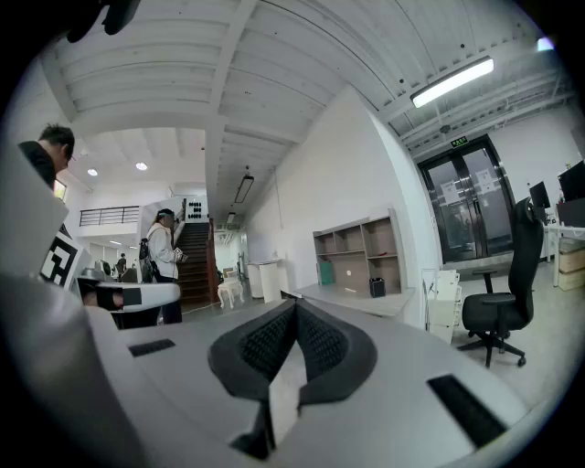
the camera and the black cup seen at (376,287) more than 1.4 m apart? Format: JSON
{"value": false}
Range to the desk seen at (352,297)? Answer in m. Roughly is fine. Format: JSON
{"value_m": 0.9}
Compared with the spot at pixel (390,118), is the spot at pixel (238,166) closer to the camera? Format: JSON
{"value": false}
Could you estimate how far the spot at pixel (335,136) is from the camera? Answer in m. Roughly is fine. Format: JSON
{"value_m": 1.3}
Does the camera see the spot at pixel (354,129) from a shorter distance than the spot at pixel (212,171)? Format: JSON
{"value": true}
